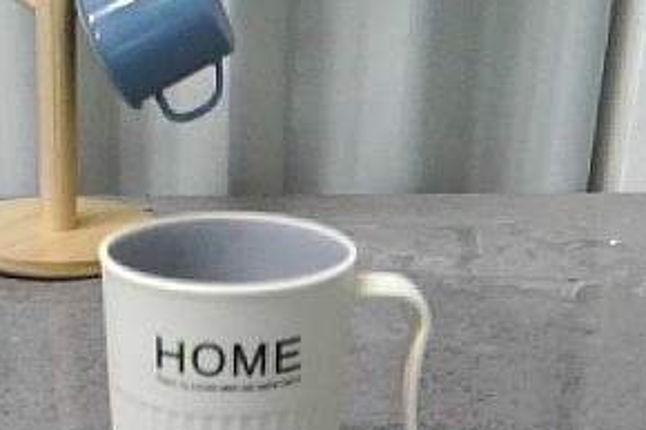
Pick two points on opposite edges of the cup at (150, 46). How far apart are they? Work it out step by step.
Actual size ≈ 6.9 cm
Opposite edges: (106, 68), (223, 12)
Apparent size = sqrt((223 - 106)^2 + (68 - 12)^2) = 130 px
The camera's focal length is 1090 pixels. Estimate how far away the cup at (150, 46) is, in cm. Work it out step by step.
Depth = focal length * actual size / apparent size = 1090 * 6.9 / 130 = 57.9 cm
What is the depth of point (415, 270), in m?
0.634
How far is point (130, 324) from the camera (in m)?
0.333
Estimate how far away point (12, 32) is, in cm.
75.5
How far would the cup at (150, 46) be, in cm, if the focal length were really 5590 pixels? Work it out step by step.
Depth = focal length * actual size / apparent size = 5590 * 6.9 / 130 = 296.7 cm
